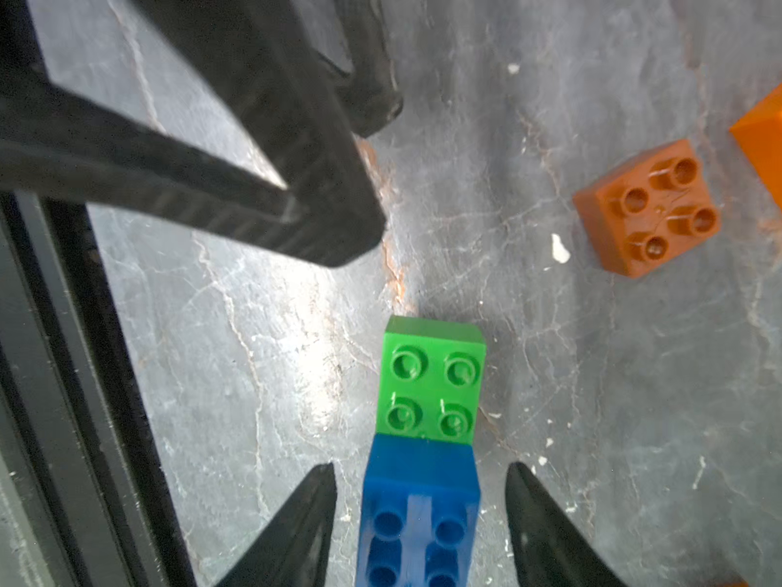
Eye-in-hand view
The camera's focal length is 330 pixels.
Question: Turning the photo upside down by flipping it top to bottom, on which side would the orange oblong studded plastic brick at (647, 211) appear, left or right?
Answer: Right

Question: As a diptych made by cutting this image in two, which panel shows the orange oblong studded plastic brick at (647, 211), left or right?
Answer: Right

